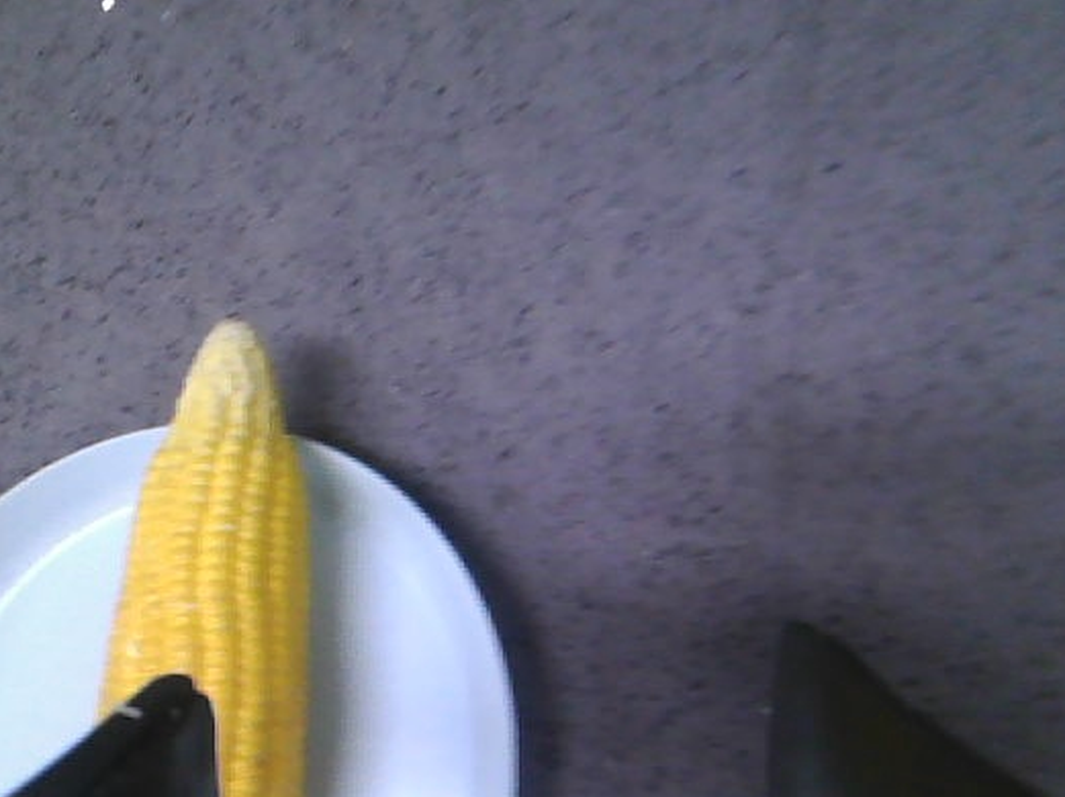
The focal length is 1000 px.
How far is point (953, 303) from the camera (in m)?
0.259
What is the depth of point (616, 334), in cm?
27.5
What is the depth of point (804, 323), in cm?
26.5
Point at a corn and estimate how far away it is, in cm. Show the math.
Pixel: (215, 585)
Edge pixels: (112, 648), (306, 651)
Span in the image = √((306 - 112)² + (651 - 648)²) = 194 px
Actual span ≈ 4.3 cm
Distance = focal length × actual span / span in the image = 1000 × 4.3 / 194 = 22.2 cm
